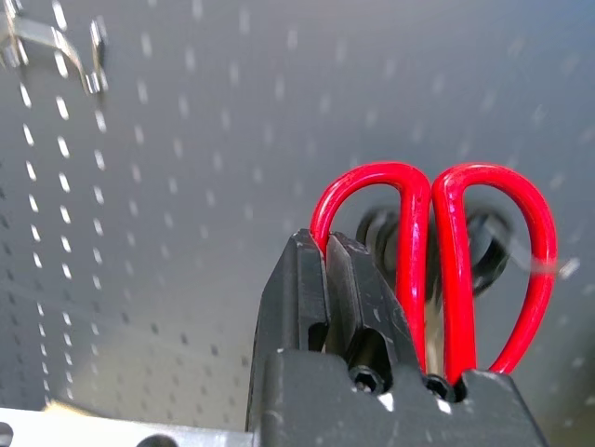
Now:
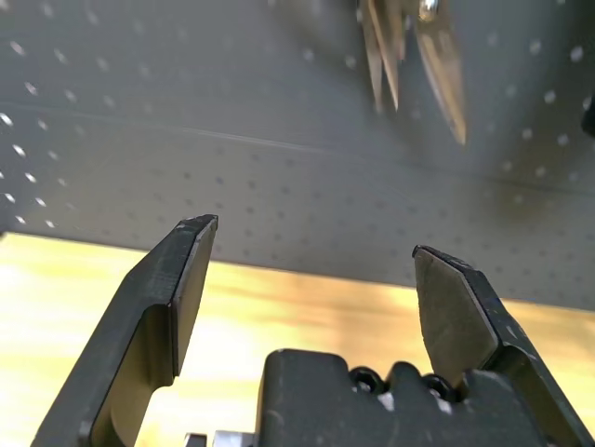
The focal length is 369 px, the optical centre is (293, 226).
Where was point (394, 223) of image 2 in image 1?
out of view
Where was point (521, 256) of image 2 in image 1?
out of view
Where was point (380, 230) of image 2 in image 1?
out of view
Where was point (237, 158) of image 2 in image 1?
hidden
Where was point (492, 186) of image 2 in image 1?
out of view
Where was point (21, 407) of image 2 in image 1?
out of view
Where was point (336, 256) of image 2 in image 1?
out of view
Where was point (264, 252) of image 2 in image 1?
out of view
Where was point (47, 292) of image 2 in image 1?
out of view
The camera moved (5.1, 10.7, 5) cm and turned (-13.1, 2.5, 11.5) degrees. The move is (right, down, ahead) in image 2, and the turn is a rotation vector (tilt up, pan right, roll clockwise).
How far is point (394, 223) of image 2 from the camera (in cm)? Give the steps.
Same point in image 1: out of view, so can't triangulate
Depth ≈ 28.6 cm
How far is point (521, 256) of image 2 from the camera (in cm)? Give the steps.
Same point in image 1: out of view, so can't triangulate
Depth ≈ 30.4 cm
